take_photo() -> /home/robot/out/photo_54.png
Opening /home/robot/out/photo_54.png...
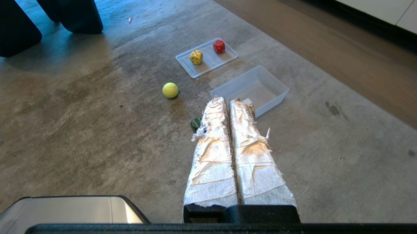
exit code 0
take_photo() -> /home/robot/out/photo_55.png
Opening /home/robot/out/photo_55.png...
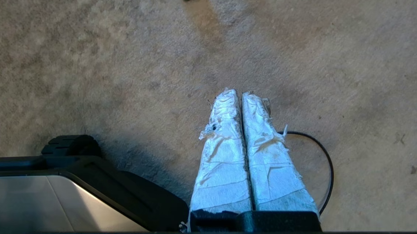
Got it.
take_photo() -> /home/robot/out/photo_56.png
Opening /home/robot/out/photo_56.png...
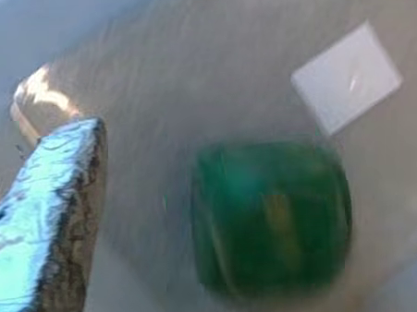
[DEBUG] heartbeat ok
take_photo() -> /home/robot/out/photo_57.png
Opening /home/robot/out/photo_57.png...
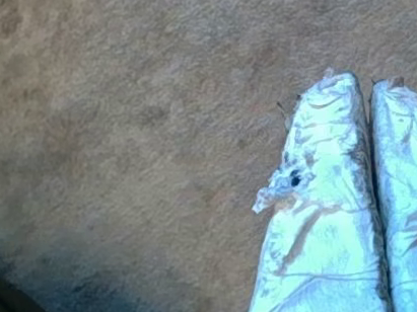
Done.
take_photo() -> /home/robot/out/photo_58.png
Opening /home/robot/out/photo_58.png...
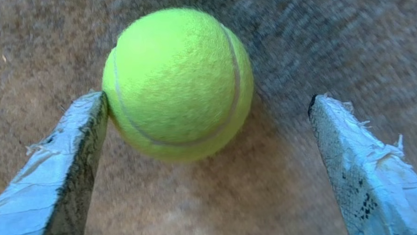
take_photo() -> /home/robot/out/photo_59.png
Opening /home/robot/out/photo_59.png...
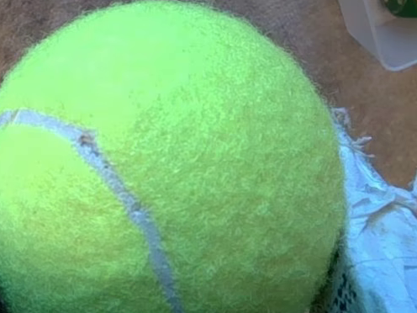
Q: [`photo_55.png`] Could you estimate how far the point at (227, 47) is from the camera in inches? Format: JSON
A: {"result_in": 20.0}
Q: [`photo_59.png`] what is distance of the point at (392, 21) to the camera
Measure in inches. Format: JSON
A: {"result_in": 18.5}
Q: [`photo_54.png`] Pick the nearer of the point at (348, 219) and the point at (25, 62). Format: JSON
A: {"result": "point at (348, 219)"}
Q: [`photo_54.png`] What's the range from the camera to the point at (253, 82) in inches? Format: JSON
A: {"result_in": 36.8}
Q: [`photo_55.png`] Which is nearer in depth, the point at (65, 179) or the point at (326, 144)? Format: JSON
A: {"result": "point at (65, 179)"}
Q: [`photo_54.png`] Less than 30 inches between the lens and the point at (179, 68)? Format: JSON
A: {"result": false}
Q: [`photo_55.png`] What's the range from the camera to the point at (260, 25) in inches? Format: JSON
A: {"result_in": 19.4}
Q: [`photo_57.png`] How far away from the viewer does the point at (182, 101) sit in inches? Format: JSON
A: {"result_in": 22.9}
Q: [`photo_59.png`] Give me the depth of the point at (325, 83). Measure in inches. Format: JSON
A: {"result_in": 19.2}
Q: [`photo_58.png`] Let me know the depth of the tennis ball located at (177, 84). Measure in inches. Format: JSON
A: {"result_in": 4.2}
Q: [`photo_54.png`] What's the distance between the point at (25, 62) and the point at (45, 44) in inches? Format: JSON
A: {"result_in": 6.1}
